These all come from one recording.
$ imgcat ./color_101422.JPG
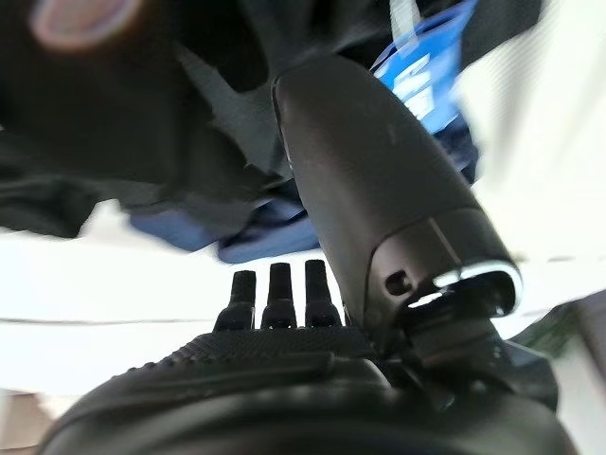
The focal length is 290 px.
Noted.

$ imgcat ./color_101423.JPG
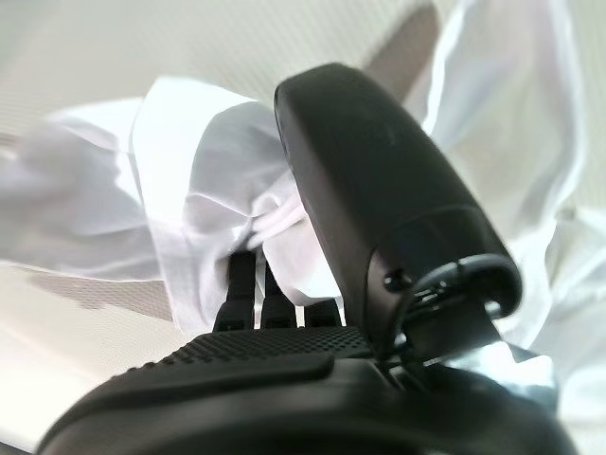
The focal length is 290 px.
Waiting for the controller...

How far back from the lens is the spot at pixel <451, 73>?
156 mm.
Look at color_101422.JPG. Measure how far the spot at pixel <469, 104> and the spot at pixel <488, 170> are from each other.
174 mm.
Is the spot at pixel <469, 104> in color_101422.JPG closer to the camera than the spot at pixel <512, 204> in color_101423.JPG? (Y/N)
N.
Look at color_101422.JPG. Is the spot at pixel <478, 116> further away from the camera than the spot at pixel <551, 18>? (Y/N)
Y.
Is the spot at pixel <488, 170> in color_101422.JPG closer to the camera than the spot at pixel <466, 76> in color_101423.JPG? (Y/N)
N.
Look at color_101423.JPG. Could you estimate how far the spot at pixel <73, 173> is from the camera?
162 mm.
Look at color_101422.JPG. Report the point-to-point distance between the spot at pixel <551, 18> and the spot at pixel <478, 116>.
108 mm.
